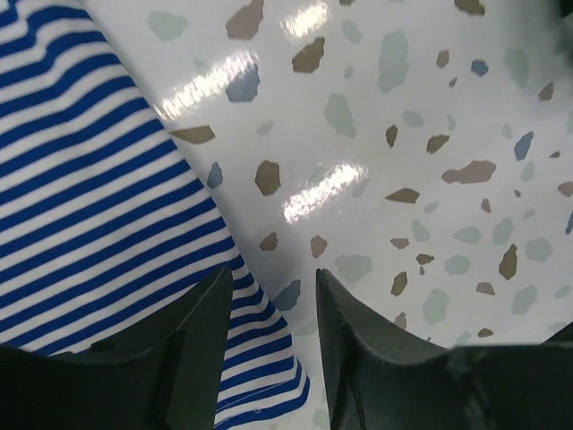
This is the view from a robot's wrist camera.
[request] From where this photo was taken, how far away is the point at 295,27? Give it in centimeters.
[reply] 15.2 cm
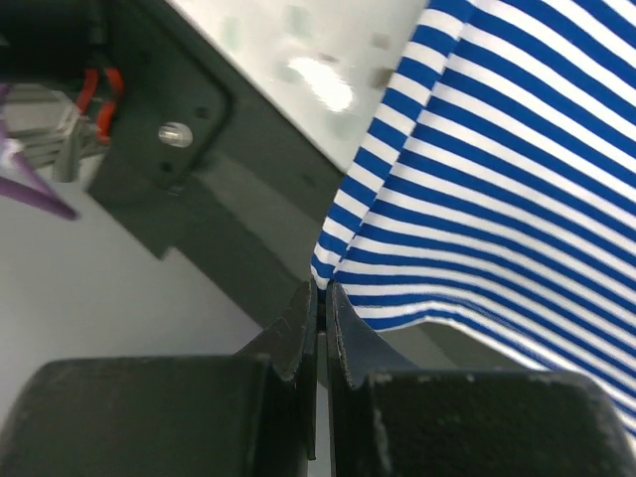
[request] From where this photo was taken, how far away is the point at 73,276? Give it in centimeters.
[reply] 28.8 cm
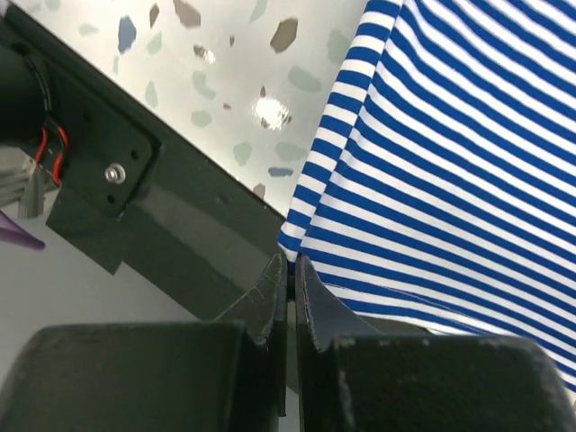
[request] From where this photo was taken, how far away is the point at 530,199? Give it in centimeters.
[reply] 20.0 cm
